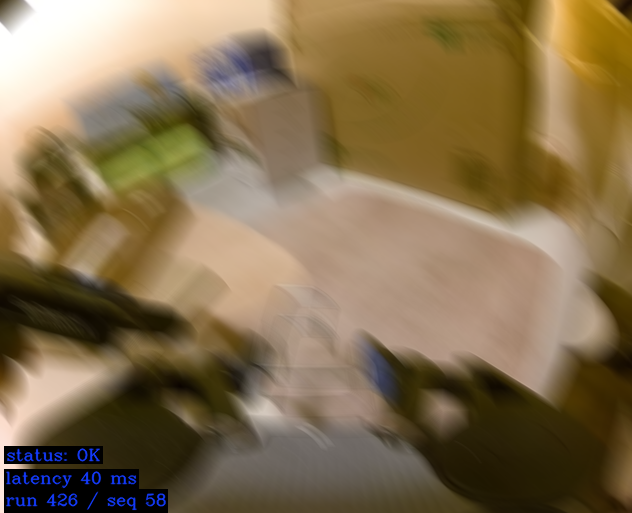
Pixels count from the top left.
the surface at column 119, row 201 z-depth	47.6 cm
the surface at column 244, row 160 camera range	47.2 cm
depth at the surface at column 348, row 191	44.8 cm
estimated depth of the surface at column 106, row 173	54.9 cm
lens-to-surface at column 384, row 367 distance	9.9 cm
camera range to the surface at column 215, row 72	52.4 cm
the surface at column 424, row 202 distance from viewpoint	39.3 cm
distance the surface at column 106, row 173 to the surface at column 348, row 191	57.1 cm
